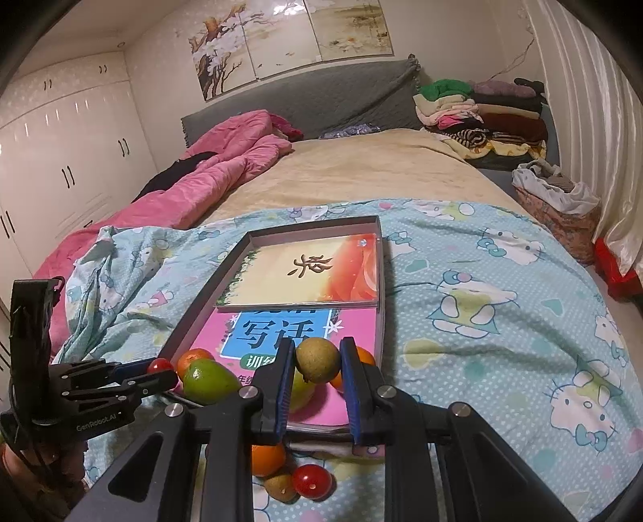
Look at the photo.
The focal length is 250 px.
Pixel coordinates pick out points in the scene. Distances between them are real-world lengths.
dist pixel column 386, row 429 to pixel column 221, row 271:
32.9 centimeters
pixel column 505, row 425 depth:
12.2 centimeters
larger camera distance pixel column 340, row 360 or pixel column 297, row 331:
pixel column 297, row 331
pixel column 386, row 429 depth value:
6.3 centimeters
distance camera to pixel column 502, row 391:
14.8 centimeters
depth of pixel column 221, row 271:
34.2 centimeters
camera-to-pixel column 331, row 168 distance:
78.4 centimeters
